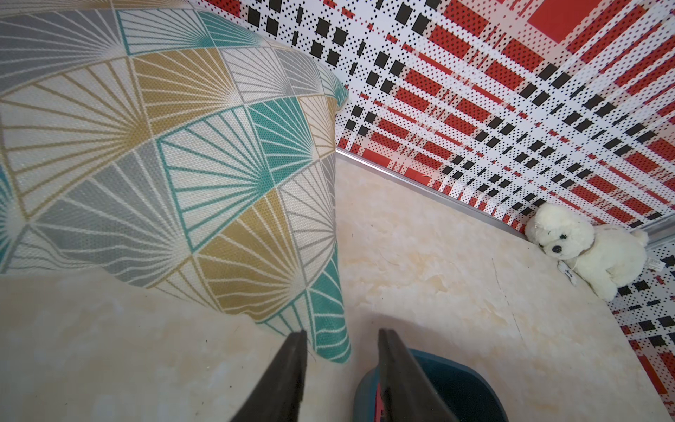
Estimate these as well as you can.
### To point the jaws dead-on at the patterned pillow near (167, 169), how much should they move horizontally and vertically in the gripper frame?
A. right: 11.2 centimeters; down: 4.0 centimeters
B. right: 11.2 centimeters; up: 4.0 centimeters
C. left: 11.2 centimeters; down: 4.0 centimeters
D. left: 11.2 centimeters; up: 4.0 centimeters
D

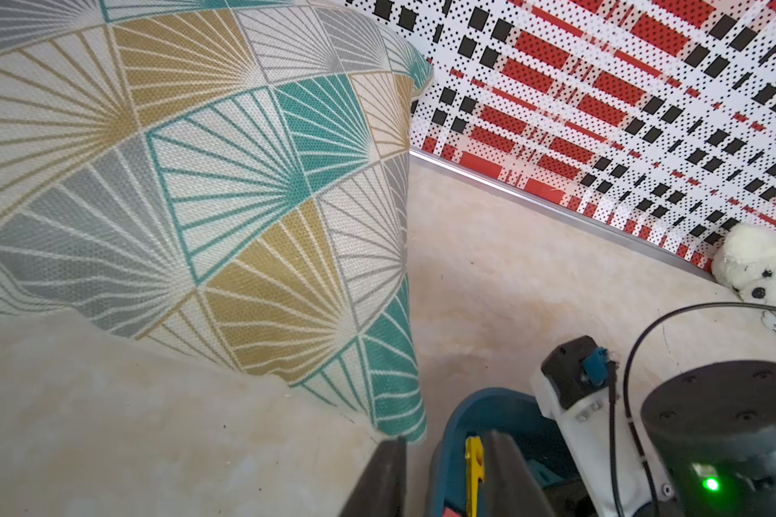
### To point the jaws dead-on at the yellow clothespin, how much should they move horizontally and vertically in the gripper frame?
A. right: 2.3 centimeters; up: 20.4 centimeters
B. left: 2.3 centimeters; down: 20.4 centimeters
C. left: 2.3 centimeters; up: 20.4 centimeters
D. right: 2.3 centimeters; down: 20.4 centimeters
D

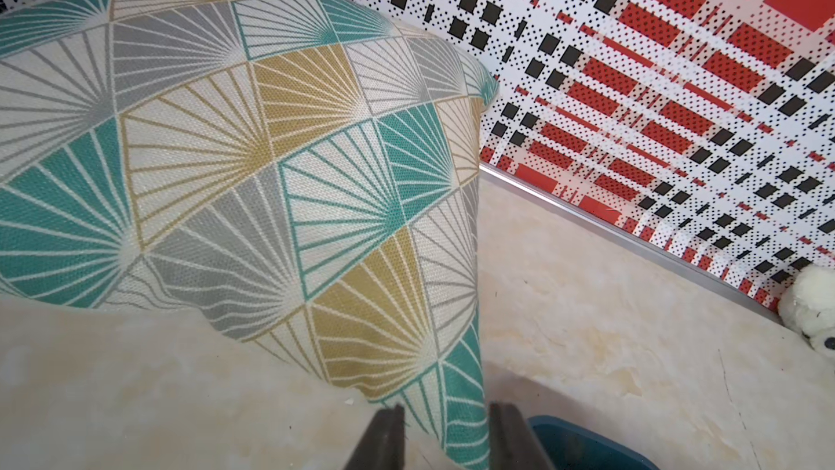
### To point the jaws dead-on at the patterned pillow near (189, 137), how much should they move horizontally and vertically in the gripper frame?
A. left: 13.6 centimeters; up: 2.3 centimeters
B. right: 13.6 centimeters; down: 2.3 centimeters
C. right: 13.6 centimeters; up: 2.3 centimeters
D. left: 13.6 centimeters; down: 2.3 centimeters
A

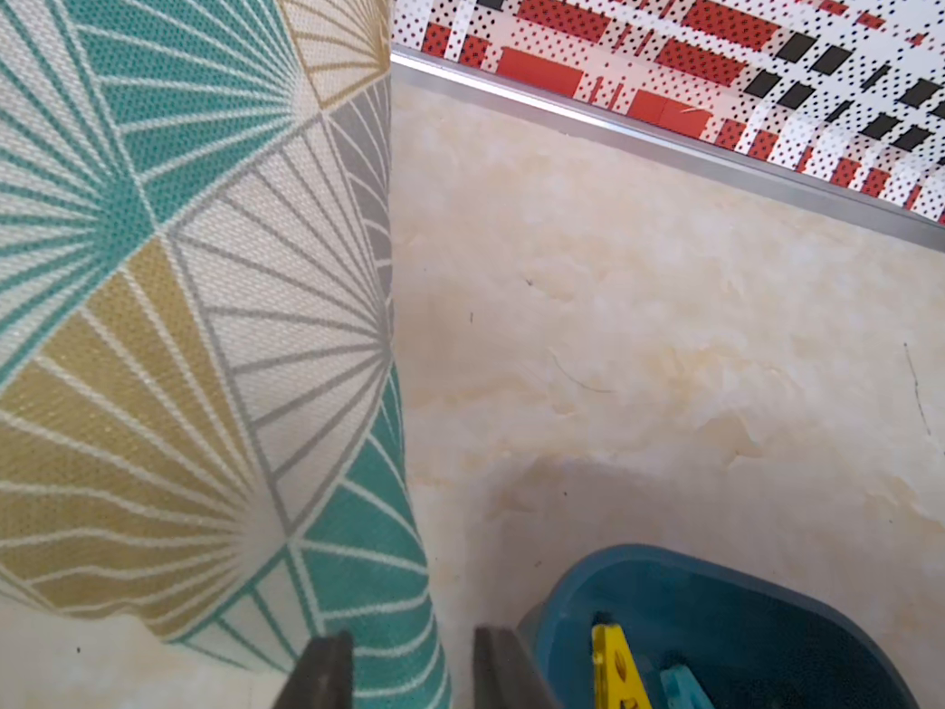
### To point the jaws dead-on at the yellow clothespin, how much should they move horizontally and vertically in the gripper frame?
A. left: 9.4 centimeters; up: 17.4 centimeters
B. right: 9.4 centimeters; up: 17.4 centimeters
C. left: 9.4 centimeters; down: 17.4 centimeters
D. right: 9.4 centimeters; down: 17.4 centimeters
D

